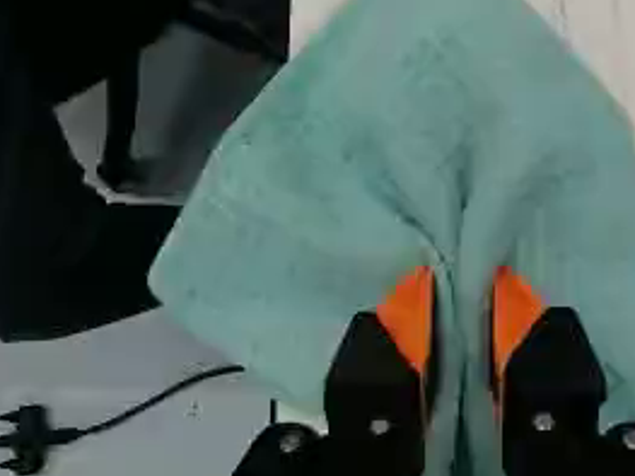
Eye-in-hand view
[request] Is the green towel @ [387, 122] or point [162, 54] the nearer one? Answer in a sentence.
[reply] Out of the green towel @ [387, 122] and point [162, 54], closest to the camera is the green towel @ [387, 122].
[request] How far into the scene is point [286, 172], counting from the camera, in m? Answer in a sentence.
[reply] Point [286, 172] appears at a camera distance of 0.222 m.
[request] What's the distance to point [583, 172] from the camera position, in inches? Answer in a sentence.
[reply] Point [583, 172] is at a depth of 7.5 in.
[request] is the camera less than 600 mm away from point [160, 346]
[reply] No.
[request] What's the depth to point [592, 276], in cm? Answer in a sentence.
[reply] From the lens, point [592, 276] is about 18.6 cm away.
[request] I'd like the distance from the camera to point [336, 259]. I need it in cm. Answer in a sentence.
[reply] The depth of point [336, 259] is 20.8 cm.
